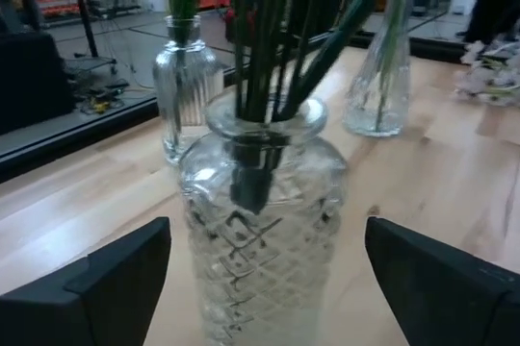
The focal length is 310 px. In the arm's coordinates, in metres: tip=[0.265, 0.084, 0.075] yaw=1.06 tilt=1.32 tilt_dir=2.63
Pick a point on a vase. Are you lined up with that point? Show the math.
Vase: at (263, 221)
Where the gripper would land if lowered vertically: (270, 230)
Error right in the image: about -0.004 m
Error up in the image: about -0.008 m (measured in the arm's xy plane; from this camera angle, the point appears above the landing spot)
Image right, in the arm's axes = (cos(yaw), sin(yaw)) = (cos(1.06), sin(1.06)) = (0.489, 0.872)
Image up, in the arm's axes = (-sin(yaw), cos(yaw)) = (-0.872, 0.489)
Move = error right * image right + error up * image up = -0.004 * (0.489, 0.872) + (-0.008) * (-0.872, 0.489) = (0.005, -0.007) m
Target = tip + move = (0.265, 0.084) + (0.005, -0.007) = (0.270, 0.077) m
Distance to move = sqrt(0.005^2 + (-0.007)^2) = 0.009 m
Lined up (within 0.02 m)? 0.009 < 0.02, so yes
